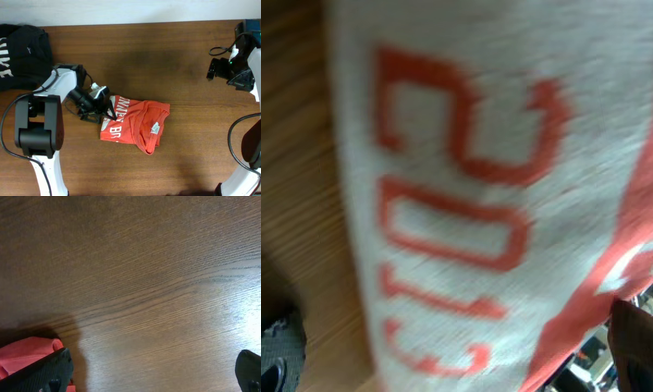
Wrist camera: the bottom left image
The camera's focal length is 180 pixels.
Question: How close are the fingertips to the red shirt at (14, 356), distance-wise? Tell me briefly.
Answer: Distance is 10.0 inches.

